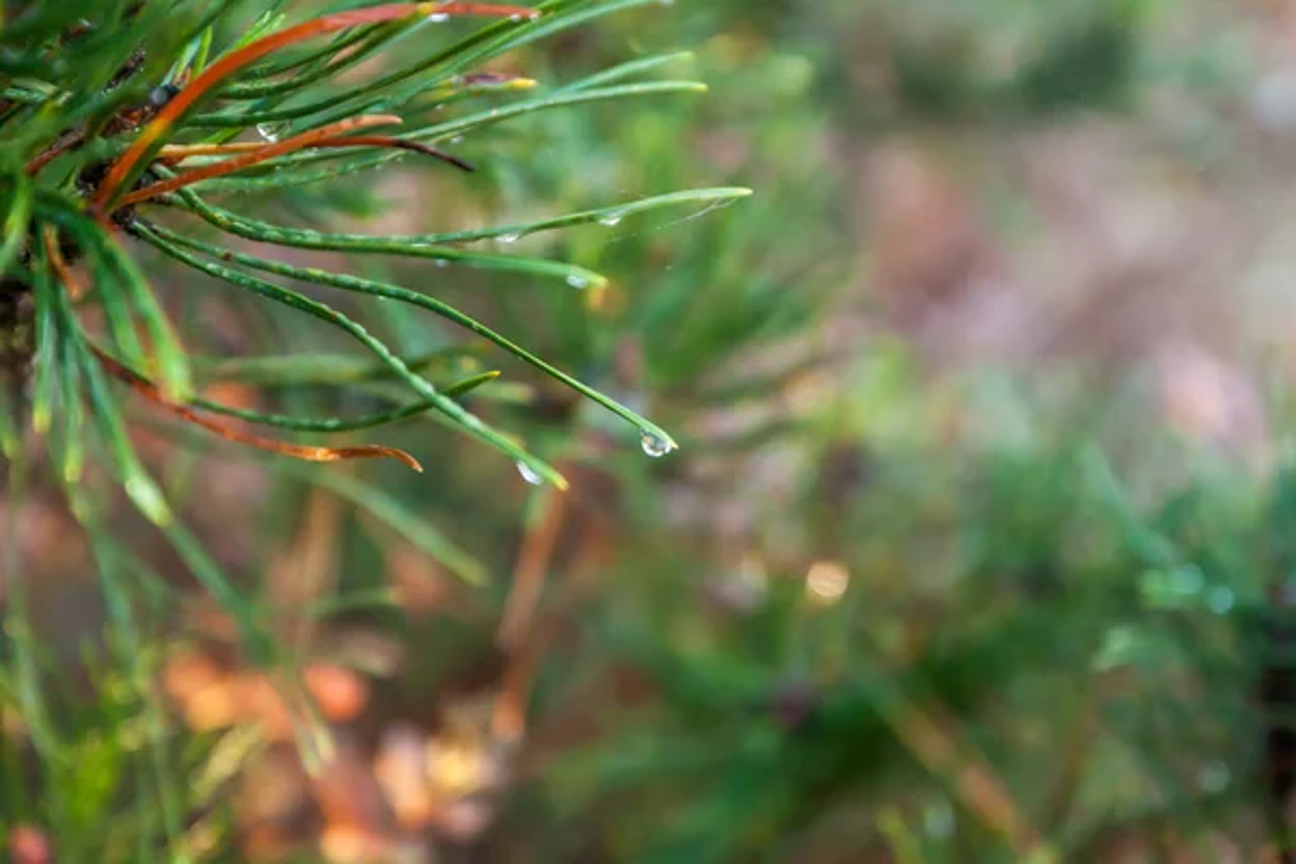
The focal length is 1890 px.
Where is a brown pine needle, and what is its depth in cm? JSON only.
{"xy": [247, 437], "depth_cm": 16.0}
